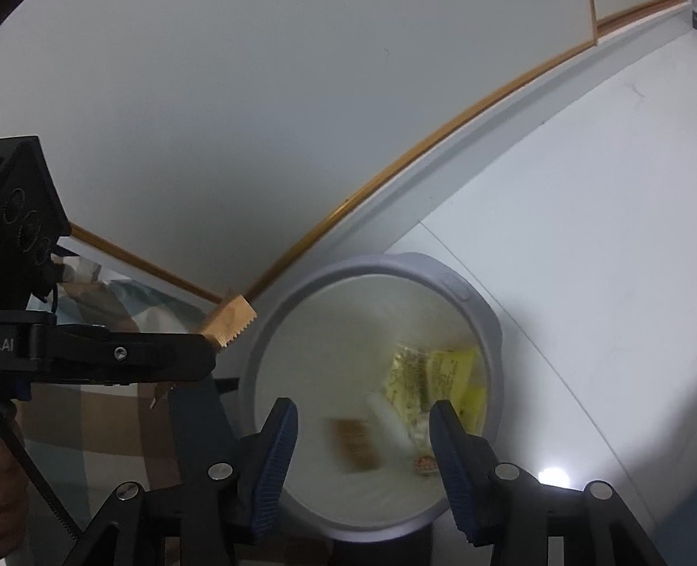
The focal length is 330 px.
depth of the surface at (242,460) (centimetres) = 7.7
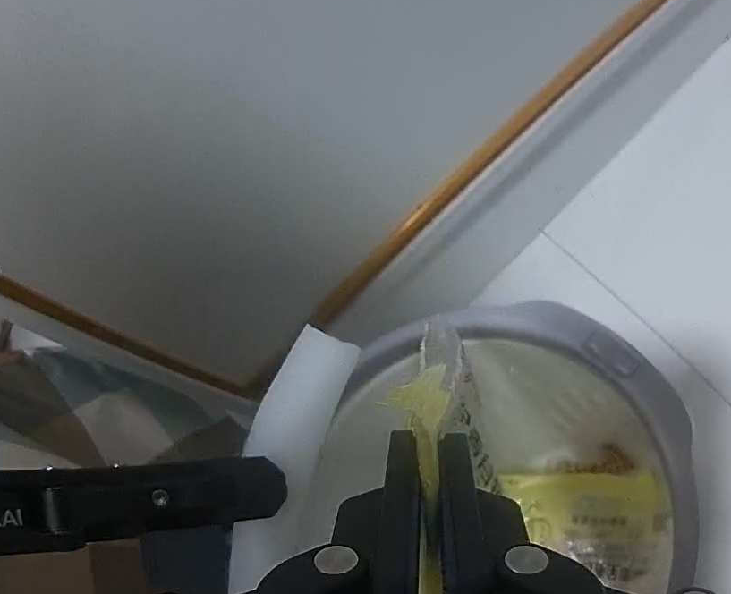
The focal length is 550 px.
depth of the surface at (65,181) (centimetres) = 28.1
